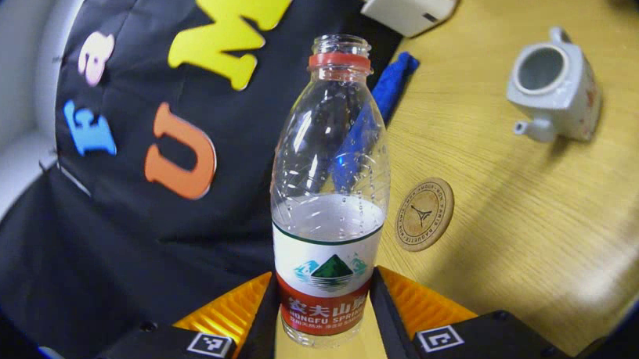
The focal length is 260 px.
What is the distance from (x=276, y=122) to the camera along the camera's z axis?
2.040ft

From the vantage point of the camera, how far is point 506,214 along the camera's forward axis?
145 millimetres

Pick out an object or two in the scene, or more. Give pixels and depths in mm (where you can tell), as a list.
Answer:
- teapot (554, 91)
- water bottle (330, 195)
- coaster (424, 213): 241 mm

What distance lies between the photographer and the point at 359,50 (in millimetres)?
100

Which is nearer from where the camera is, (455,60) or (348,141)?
(348,141)

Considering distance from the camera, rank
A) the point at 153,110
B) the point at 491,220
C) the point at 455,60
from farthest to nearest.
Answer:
1. the point at 153,110
2. the point at 455,60
3. the point at 491,220

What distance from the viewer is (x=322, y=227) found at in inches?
4.08

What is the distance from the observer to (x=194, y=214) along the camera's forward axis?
70.1 centimetres

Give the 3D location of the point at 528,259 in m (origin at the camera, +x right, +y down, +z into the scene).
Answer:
(0.132, 0.060, 0.110)

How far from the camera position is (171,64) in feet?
1.793

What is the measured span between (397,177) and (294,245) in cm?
24.9

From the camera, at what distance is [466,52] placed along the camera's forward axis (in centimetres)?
25.6

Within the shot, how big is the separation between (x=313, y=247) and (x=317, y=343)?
8.8 cm

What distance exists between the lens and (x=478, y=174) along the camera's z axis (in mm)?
188

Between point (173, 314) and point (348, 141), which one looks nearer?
point (348, 141)

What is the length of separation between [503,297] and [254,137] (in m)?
0.637

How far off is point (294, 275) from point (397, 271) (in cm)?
17.0

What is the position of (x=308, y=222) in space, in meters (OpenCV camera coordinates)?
(-0.005, 0.021, 0.105)
